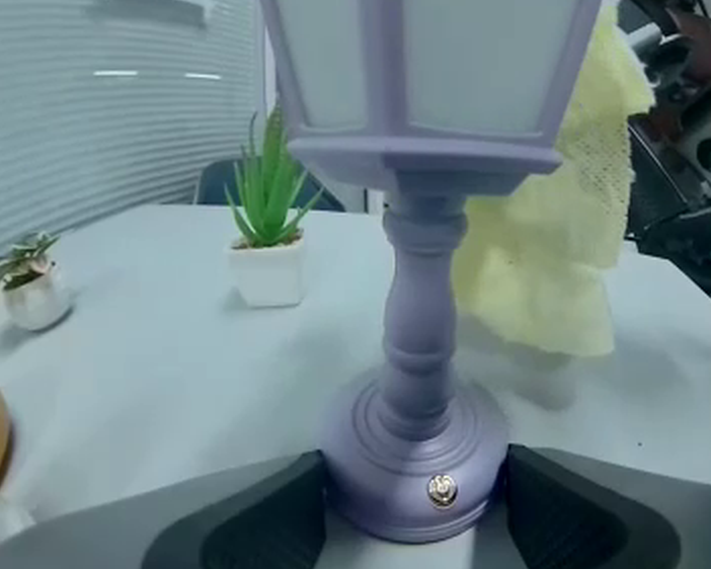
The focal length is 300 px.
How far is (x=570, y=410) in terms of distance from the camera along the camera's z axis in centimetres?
11.7

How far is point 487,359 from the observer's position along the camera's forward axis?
15.8cm

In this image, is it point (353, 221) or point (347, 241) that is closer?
point (347, 241)

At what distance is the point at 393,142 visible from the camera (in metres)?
0.042

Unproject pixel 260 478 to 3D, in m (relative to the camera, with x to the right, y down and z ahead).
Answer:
(-0.026, 0.050, 0.071)

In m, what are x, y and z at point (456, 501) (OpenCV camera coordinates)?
(0.029, 0.068, 0.078)

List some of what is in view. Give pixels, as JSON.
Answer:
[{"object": "cloth", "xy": [549, 248]}, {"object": "lavender lantern-shaped lamp", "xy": [436, 1]}]

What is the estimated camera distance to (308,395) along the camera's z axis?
146 millimetres

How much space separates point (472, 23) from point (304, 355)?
0.166 m

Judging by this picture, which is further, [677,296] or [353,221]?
[353,221]

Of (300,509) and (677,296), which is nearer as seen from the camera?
(300,509)

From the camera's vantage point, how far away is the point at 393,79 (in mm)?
38

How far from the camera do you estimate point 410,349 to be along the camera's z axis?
73 mm

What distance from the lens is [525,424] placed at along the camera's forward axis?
0.116 metres

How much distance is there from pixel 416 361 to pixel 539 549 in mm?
65

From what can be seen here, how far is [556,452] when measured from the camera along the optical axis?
6.9 cm

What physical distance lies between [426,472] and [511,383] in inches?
3.22

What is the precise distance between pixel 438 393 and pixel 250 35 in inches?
47.94
